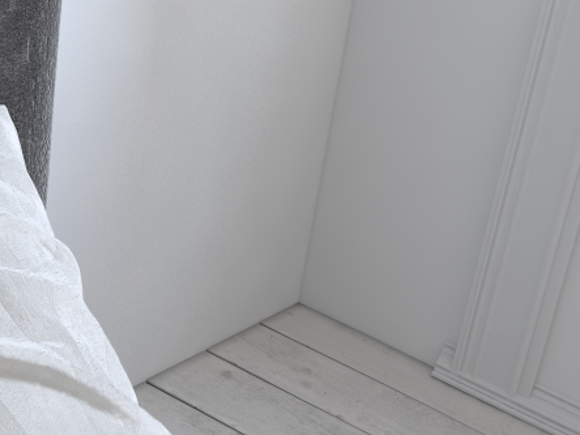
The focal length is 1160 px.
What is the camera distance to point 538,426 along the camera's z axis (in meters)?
2.25

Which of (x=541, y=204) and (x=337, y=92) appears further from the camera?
(x=337, y=92)

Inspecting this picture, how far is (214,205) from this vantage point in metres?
2.19

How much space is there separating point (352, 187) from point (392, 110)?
0.20 metres

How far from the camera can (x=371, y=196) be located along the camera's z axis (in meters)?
2.40

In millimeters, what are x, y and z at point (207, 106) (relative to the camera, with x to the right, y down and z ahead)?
(-142, -193, 2058)

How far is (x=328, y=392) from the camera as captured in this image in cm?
226

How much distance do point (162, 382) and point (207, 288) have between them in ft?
0.65

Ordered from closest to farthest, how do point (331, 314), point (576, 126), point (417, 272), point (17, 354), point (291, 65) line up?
point (17, 354) < point (576, 126) < point (291, 65) < point (417, 272) < point (331, 314)

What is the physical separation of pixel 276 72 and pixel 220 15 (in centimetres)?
23

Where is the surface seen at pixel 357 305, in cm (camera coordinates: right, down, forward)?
(15, 19, 250)

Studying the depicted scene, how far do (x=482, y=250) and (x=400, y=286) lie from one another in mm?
240

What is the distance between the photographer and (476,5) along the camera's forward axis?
216 centimetres

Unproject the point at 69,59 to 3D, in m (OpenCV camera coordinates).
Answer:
(-0.32, -0.23, 1.75)

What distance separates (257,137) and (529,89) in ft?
1.71

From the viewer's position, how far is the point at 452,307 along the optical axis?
7.71 ft

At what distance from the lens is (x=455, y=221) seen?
230 centimetres

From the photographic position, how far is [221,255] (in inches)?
89.3

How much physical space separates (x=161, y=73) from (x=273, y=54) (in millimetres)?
304

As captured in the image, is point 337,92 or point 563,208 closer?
point 563,208

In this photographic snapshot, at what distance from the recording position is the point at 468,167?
2.25 meters

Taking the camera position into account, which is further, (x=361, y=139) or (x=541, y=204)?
(x=361, y=139)

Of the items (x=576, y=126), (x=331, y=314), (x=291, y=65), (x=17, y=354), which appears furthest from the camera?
(x=331, y=314)
